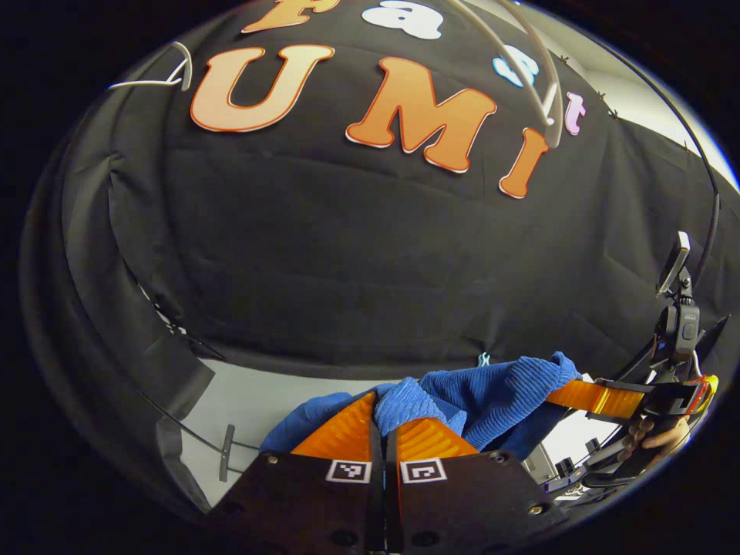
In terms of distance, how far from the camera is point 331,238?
25.01 inches

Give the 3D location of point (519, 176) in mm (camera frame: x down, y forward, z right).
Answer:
(-367, 615, 469)

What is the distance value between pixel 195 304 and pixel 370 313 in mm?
625

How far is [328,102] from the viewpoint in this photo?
15.74 inches

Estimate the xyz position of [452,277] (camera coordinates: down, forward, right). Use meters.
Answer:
(0.001, 0.808, 0.280)

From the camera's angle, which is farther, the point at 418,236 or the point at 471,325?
the point at 471,325

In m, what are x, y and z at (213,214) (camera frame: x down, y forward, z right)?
(-0.182, 0.521, -0.402)

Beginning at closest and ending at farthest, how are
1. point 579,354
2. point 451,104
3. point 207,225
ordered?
point 451,104, point 207,225, point 579,354

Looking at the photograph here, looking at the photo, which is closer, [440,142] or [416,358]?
[440,142]

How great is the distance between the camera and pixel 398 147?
1.667ft

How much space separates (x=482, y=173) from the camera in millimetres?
596

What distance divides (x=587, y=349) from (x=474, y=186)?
1010 millimetres

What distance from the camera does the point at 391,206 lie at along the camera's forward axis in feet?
1.996

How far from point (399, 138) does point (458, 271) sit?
0.519 m

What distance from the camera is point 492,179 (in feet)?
2.008

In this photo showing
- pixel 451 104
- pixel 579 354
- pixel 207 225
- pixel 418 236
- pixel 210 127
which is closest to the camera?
pixel 210 127

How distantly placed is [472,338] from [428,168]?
854mm

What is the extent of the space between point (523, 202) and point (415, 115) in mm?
455

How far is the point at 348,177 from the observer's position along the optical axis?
1.760 feet

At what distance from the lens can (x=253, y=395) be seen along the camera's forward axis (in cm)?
81.4

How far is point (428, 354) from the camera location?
3.628 feet

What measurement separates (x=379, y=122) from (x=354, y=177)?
16.4 centimetres

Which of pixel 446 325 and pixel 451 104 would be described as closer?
pixel 451 104
